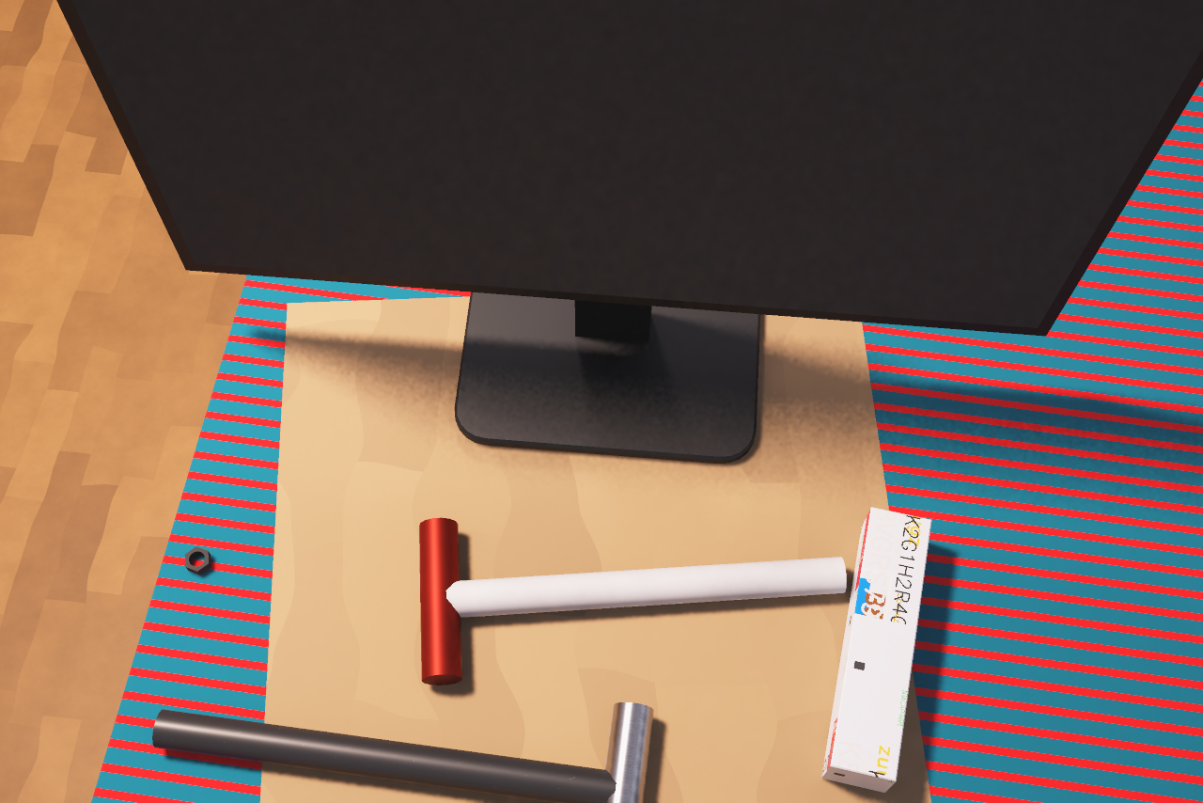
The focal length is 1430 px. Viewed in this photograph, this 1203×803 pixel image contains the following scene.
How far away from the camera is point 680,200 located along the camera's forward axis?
2.889 ft

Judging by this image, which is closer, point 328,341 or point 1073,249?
point 1073,249

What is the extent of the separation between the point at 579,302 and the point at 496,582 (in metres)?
0.208

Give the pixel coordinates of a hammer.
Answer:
[585,591]

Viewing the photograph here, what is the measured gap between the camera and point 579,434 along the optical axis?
103.5 centimetres

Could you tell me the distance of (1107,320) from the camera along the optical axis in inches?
43.04

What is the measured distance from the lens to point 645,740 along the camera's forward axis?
3.043 feet

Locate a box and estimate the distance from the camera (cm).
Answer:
(878, 651), 93.8 cm

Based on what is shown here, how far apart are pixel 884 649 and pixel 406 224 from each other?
16.42 inches

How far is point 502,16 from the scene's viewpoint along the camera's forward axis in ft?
2.437

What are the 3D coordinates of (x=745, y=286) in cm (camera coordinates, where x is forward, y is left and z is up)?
(96.6, -9.7, 7.7)

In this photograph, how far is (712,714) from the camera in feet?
3.141

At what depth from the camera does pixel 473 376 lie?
41.51 inches

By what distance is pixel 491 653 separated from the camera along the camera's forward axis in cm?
97.4

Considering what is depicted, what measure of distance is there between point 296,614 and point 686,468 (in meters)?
0.292

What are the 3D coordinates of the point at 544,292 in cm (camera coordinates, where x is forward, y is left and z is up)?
(99.6, 3.9, 7.5)

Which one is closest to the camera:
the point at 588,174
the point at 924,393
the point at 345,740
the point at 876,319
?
the point at 588,174

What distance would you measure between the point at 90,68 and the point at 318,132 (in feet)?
0.427
